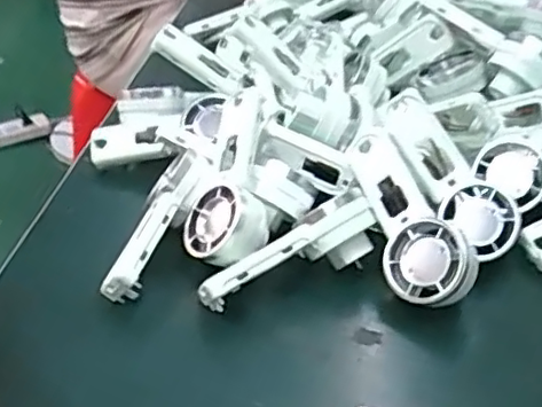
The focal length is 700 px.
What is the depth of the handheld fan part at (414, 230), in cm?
33.8
